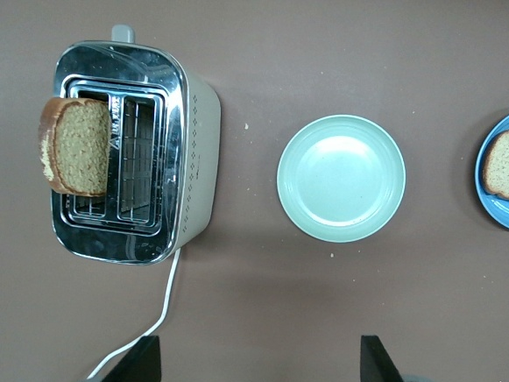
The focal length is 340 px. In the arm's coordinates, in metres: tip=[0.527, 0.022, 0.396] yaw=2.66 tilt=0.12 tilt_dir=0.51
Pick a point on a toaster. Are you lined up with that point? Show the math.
Toaster: at (154, 208)
Going straight down, the gripper lands at: (292, 207)
Gap right in the image ≈ -0.152 m
Gap up in the image ≈ 0.028 m
Image right, in the arm's axes = (cos(yaw), sin(yaw)) = (cos(2.66), sin(2.66)) = (-0.886, 0.463)
Image up, in the arm's axes = (-sin(yaw), cos(yaw)) = (-0.463, -0.886)
Move = gap right * image right + gap up * image up = -0.152 * (-0.886, 0.463) + 0.028 * (-0.463, -0.886) = (0.122, -0.095) m
Goal = tip + move = (0.527, 0.022) + (0.122, -0.095) = (0.649, -0.073) m
Length of the move = sqrt(0.122^2 + (-0.095)^2) = 0.155 m
Lined up (within 0.02 m)? 0.155 >= 0.02, so no
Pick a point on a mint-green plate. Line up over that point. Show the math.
Mint-green plate: at (342, 166)
Going straight down, the gripper lands at: (292, 207)
Gap right in the image ≈ 0.080 m
Gap up in the image ≈ 0.063 m
Image right, in the arm's axes = (cos(yaw), sin(yaw)) = (cos(2.66), sin(2.66)) = (-0.886, 0.463)
Image up, in the arm's axes = (-sin(yaw), cos(yaw)) = (-0.463, -0.886)
Move = gap right * image right + gap up * image up = 0.080 * (-0.886, 0.463) + 0.063 * (-0.463, -0.886) = (-0.100, -0.019) m
Goal = tip + move = (0.527, 0.022) + (-0.100, -0.019) = (0.427, 0.003) m
Length of the move = sqrt((-0.100)^2 + (-0.019)^2) = 0.102 m
Already lined up (within 0.02 m)? 0.102 >= 0.02, so no
